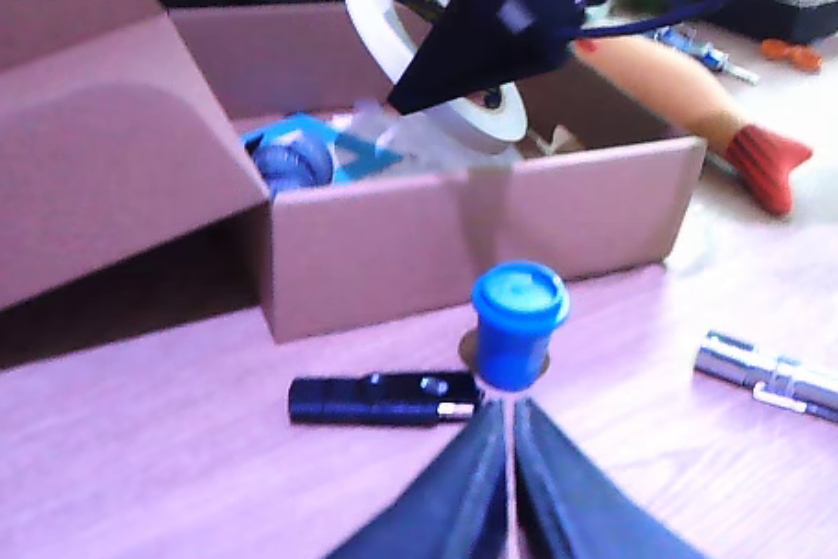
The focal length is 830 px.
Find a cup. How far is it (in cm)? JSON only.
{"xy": [519, 322], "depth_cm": 30.4}
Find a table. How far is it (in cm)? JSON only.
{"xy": [158, 491], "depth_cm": 26.8}
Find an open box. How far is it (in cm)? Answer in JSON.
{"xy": [487, 236], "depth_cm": 35.2}
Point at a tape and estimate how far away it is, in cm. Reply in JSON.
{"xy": [377, 6], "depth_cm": 36.2}
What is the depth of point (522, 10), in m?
0.314
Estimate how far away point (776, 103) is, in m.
0.635
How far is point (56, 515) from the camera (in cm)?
25.6
